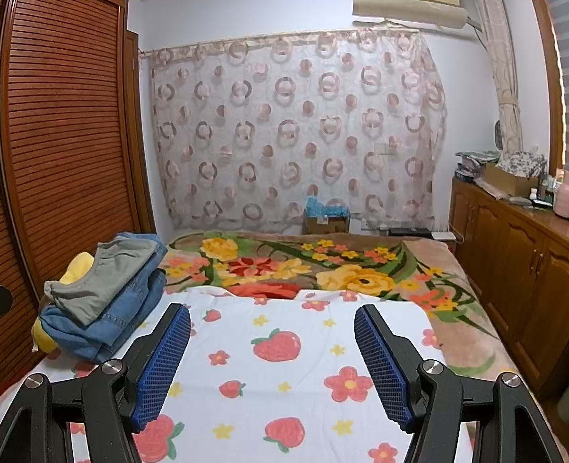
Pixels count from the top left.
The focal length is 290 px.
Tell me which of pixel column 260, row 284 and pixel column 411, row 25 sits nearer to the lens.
Pixel column 260, row 284 is the nearer one.
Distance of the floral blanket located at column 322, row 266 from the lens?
It's about 122.8 cm away.
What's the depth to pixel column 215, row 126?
That's 210.5 cm.
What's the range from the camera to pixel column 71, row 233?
Depth: 90.9 cm.
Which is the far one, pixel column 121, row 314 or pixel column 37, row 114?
Pixel column 37, row 114 is further away.
